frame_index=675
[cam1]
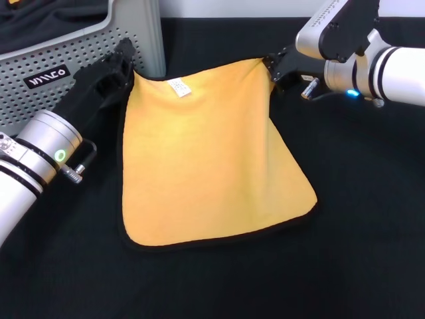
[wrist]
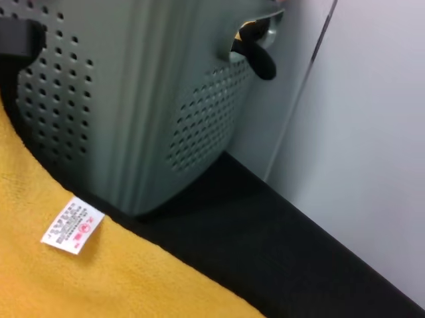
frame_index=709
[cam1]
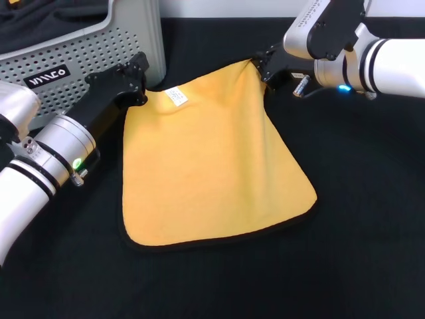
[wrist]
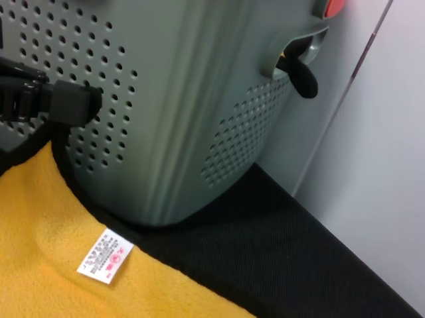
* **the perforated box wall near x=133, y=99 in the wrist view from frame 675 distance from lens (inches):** 9.6
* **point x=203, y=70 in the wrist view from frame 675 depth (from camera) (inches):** 10.6
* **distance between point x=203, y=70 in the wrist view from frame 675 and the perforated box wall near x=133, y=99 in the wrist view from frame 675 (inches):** 2.1
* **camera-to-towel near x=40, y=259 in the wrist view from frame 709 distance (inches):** 9.5
